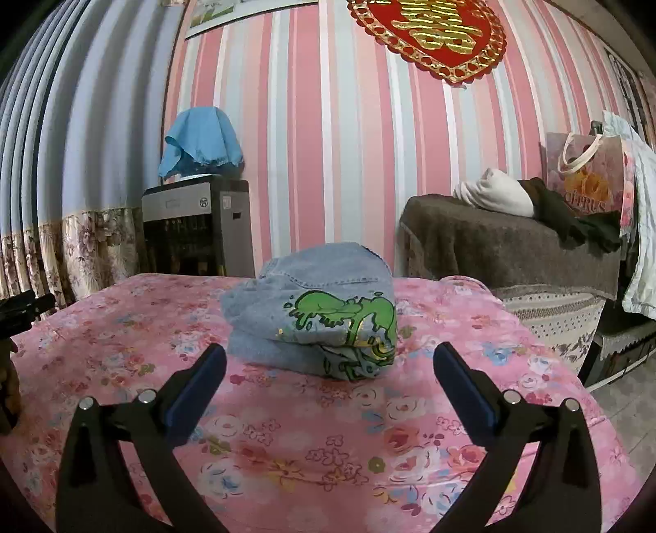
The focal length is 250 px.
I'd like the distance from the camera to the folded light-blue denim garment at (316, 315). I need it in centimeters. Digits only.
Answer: 25.2
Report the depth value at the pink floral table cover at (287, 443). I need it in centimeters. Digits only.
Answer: 16.8
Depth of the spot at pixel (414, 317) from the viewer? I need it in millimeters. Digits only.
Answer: 368
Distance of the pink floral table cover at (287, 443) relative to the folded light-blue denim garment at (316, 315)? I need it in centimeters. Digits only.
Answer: 12.8
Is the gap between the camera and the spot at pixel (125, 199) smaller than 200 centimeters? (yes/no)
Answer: Yes
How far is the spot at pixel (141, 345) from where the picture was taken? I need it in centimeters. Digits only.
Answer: 29.7
